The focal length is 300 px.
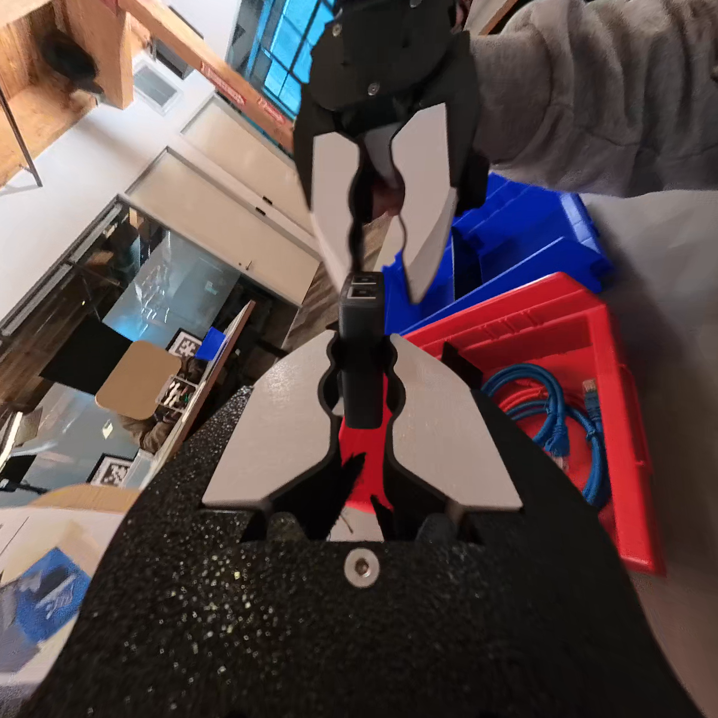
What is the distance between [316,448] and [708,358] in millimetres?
327

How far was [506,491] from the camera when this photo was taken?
0.215ft

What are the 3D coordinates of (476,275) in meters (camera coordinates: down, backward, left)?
(-0.131, -0.475, -0.186)

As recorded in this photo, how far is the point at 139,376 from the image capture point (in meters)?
1.413

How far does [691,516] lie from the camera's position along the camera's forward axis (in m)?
0.205

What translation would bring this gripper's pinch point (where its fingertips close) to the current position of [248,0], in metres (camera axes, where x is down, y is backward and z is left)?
(-4.408, -3.569, 1.362)

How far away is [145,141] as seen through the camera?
3.647 metres

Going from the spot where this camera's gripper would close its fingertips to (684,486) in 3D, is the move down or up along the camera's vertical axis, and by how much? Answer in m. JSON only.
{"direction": "down", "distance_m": 0.100}

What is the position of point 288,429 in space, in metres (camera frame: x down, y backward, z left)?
(0.019, -0.080, 0.019)

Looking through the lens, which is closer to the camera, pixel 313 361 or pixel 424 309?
pixel 313 361

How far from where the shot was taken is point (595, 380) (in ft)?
0.858

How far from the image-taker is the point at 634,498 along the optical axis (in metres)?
0.193

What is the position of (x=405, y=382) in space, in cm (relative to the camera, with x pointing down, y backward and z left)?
(0.8, -9.7, -1.5)

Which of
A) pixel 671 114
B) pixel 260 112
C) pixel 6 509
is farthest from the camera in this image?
pixel 260 112

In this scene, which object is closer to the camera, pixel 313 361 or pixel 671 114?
pixel 313 361

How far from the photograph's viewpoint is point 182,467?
7.0cm

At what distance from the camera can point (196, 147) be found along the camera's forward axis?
4029 millimetres

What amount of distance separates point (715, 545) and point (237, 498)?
29.7 centimetres

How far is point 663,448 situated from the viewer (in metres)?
0.231

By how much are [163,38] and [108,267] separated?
7.357 ft

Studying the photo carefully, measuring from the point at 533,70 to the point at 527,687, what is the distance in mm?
292

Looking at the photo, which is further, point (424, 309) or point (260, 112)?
point (260, 112)

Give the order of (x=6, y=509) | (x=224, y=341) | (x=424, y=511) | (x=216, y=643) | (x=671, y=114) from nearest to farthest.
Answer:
(x=216, y=643) < (x=424, y=511) < (x=671, y=114) < (x=6, y=509) < (x=224, y=341)

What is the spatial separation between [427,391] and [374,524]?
15.67 inches

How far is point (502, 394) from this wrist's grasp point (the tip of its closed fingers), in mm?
278

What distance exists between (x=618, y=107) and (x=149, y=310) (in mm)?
4125

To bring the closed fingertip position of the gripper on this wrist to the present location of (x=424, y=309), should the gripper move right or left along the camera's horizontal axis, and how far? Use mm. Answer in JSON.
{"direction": "right", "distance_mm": 126}
